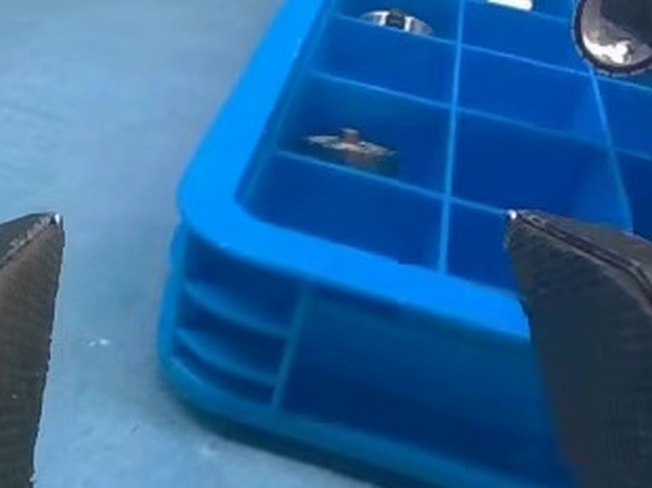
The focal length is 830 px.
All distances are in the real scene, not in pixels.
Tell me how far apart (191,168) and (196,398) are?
0.174 ft

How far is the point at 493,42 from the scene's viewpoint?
35.7cm

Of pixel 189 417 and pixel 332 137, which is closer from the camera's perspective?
pixel 189 417

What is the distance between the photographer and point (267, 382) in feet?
0.60

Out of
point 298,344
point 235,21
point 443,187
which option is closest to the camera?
point 298,344

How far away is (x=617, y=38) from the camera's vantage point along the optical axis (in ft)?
0.84

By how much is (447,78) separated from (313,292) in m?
0.17

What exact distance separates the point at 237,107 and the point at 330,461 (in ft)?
0.30

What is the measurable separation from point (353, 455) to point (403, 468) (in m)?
0.01

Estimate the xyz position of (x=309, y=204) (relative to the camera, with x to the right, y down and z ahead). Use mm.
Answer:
(-5, -11, 236)

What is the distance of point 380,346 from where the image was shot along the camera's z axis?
0.572ft

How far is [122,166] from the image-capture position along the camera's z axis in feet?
0.88

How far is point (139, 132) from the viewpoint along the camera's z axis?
0.29 meters

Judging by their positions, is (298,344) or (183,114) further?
(183,114)

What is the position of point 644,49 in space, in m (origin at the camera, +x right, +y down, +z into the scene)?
(0.093, -0.058, 0.254)

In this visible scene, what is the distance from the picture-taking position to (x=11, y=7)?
34.9 centimetres

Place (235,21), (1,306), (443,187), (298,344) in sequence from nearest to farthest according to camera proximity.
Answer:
(1,306) → (298,344) → (443,187) → (235,21)

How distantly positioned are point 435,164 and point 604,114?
8.4 centimetres

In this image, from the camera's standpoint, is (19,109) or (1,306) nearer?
(1,306)

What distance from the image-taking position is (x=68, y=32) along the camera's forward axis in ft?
1.12

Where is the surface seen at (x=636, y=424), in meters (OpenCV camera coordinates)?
(0.028, 0.016, 0.082)

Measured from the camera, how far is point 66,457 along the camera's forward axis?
176 mm

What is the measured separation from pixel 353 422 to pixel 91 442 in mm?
58
